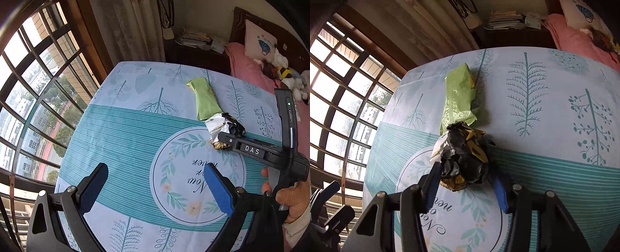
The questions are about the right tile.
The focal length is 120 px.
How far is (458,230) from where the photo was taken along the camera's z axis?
0.375 feet

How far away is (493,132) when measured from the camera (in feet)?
0.468

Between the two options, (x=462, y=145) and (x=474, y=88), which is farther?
(x=474, y=88)

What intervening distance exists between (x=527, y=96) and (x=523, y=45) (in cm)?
71.8

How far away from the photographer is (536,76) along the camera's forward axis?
139 mm

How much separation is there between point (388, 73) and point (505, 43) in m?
0.785

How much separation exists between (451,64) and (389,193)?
325mm

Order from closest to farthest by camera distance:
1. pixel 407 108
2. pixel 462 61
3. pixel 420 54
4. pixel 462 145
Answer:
pixel 462 145 < pixel 462 61 < pixel 407 108 < pixel 420 54

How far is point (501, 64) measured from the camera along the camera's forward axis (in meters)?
0.176

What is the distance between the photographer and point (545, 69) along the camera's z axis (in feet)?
0.442

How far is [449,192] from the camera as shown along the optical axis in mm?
140

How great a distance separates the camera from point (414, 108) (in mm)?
242

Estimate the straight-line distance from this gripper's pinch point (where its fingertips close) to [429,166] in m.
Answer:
0.070

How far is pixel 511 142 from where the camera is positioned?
0.128m

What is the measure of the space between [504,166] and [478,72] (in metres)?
0.163

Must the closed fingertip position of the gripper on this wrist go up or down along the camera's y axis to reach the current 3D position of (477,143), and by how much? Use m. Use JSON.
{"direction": "up", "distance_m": 0.027}

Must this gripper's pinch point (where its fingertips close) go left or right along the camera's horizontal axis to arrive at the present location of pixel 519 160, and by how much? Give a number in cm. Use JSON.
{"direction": "right", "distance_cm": 5.7}

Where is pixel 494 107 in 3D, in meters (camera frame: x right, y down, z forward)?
(0.040, -0.036, 0.153)

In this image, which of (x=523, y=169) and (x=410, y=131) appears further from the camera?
(x=410, y=131)

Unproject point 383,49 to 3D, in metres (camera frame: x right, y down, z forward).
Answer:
(-0.441, -0.450, 0.394)

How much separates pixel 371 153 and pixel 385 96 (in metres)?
0.436

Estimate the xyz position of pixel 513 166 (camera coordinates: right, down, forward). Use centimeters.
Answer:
(5.2, 3.6, 11.8)

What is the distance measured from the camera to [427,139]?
0.189 meters

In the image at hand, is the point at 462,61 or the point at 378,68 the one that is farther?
the point at 378,68

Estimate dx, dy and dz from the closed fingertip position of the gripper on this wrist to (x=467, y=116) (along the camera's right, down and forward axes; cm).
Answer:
(0.2, -5.8, 1.8)

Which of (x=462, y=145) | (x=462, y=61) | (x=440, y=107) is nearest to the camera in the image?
(x=462, y=145)

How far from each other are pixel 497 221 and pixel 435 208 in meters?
0.088
